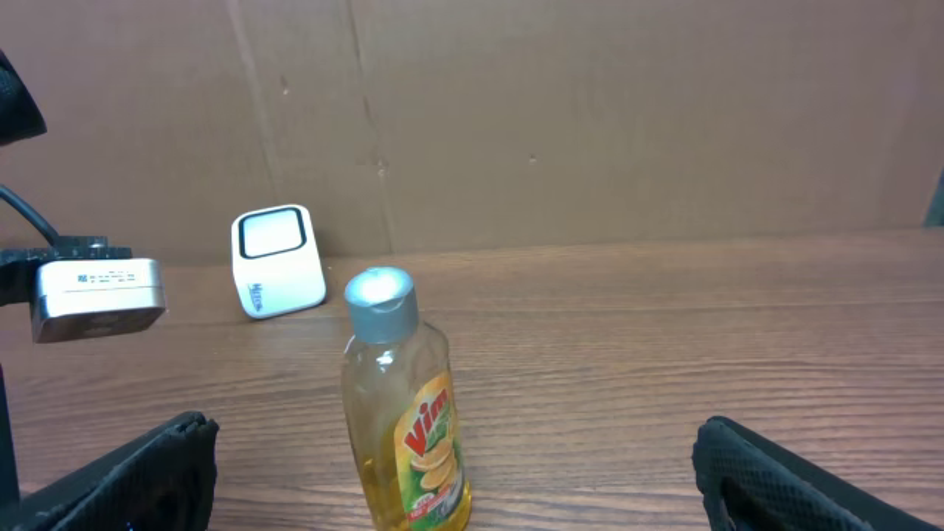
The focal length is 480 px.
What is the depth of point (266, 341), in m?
0.49
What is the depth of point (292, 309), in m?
0.53
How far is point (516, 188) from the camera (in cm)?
60.7
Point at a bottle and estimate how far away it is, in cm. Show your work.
Location: (401, 413)
Edges: (346, 409), (452, 393)
Size in the image = √((452 - 346)² + (409 - 393)²) = 107 px
True size ≈ 5.1 cm
Distance from the camera = focal length · true size / size in the image = 480 · 5.1 / 107 = 22.9 cm
